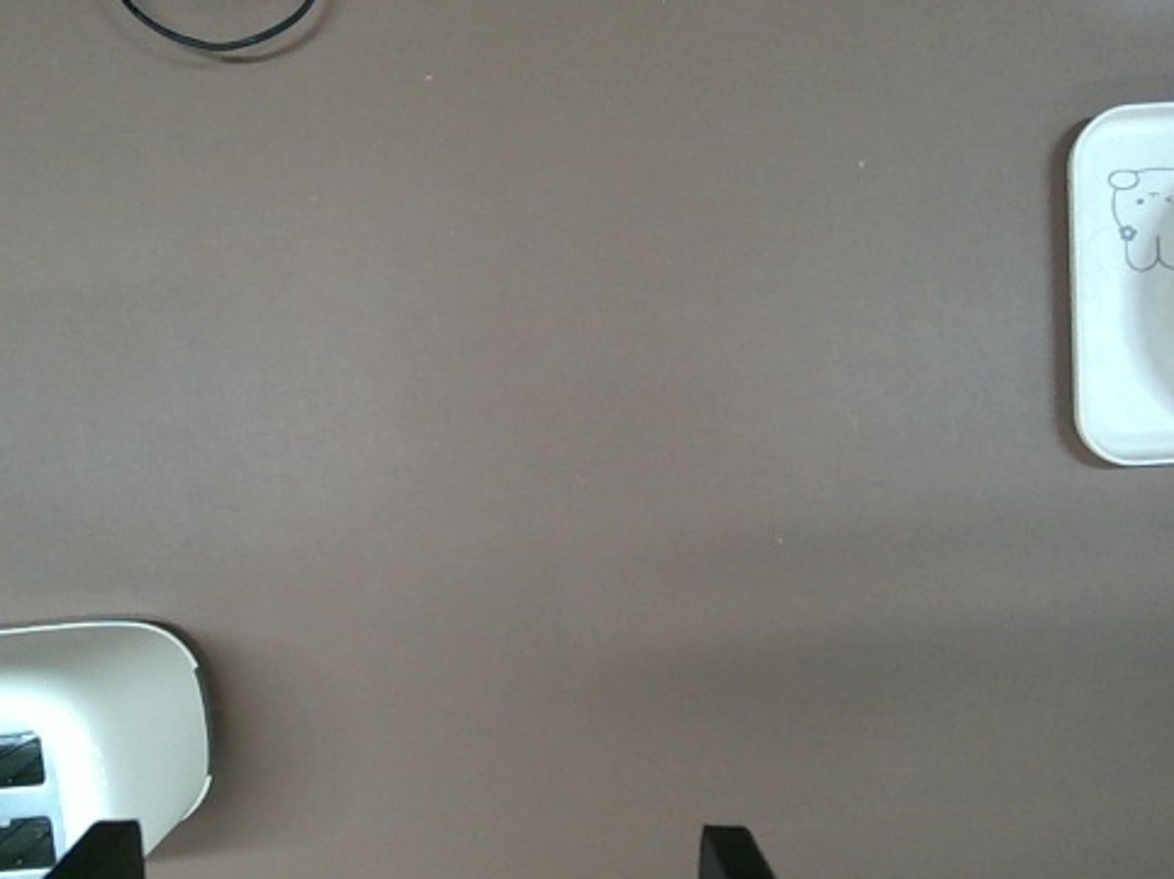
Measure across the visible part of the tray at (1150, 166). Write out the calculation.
Physical size: about 22.0 cm
Opposite edges: (1160, 105), (1160, 463)
Apparent size = 463 - 105 = 358 px
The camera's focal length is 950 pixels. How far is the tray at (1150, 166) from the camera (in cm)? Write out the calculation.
Distance = focal length * physical size / apparent size = 950 * 22.0 / 358 = 58.4 cm
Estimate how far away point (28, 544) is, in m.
0.613
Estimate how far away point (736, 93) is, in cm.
58.8
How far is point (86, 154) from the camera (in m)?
0.599
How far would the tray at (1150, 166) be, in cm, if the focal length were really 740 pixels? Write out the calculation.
Distance = focal length * physical size / apparent size = 740 * 22.0 / 358 = 45.5 cm
